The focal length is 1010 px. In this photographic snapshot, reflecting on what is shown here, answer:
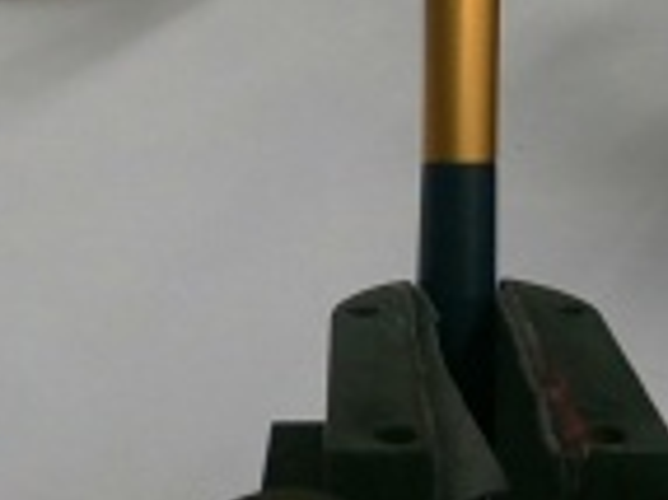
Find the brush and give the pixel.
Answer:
[464, 21]

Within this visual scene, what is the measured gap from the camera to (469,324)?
0.091 meters

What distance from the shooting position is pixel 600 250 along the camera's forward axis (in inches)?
11.27

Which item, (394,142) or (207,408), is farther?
(394,142)

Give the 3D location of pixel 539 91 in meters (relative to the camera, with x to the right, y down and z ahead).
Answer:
(0.068, -0.052, 0.336)

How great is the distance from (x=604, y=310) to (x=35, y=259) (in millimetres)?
148

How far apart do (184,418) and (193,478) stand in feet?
0.051

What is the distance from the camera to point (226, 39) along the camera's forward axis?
32.4 centimetres

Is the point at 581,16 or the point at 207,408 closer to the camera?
the point at 207,408

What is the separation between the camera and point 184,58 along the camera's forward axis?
0.314m

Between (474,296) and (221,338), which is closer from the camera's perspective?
(474,296)

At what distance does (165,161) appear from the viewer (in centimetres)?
28.0

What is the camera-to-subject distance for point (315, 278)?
25.9 centimetres

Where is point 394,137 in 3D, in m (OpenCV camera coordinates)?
(0.018, -0.033, 0.306)

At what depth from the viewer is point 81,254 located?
0.251m

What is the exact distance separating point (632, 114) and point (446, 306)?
26.4 centimetres

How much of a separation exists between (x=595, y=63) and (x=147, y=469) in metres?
0.222

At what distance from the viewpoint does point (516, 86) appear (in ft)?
1.099
